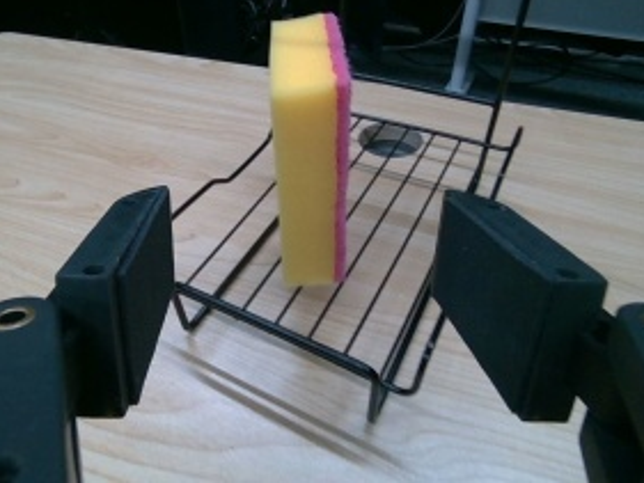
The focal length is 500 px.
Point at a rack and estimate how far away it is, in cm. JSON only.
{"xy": [370, 319], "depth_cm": 27.1}
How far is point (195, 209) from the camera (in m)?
0.354
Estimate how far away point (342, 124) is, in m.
0.185
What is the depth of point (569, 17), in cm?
138.3
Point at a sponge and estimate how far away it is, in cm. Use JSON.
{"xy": [308, 62], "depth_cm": 19.2}
